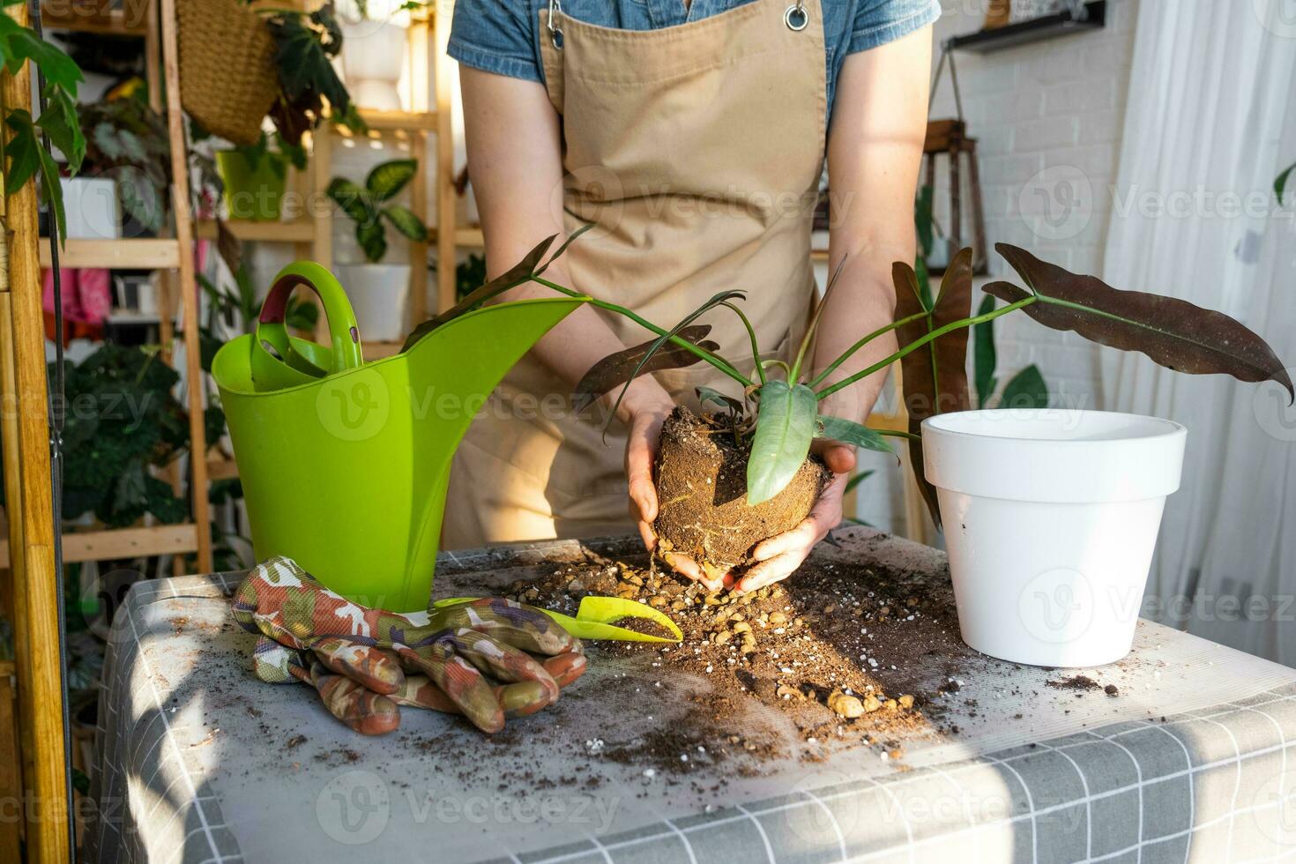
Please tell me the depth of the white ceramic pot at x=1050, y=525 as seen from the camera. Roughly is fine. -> About 1001 mm
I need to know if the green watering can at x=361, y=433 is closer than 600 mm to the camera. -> Nope
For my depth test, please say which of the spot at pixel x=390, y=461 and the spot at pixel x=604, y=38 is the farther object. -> The spot at pixel x=604, y=38
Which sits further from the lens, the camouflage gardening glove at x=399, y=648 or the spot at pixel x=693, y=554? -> The spot at pixel x=693, y=554
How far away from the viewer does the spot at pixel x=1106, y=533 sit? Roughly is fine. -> About 999 mm
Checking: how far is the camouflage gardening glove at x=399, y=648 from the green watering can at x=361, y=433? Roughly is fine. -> About 165 mm
